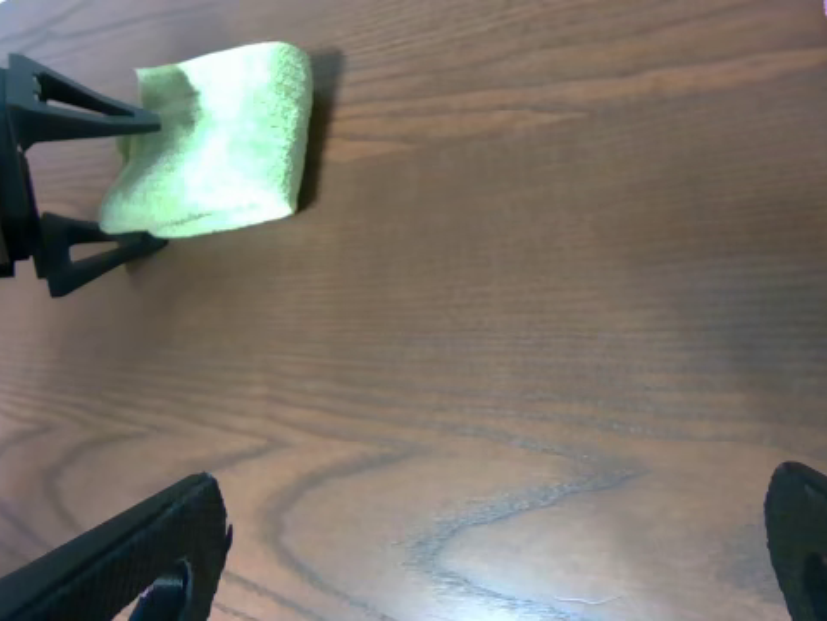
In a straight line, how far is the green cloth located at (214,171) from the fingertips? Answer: 33.6cm.
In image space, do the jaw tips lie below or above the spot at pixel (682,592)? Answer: Above.
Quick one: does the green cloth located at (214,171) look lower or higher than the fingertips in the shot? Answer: Higher.
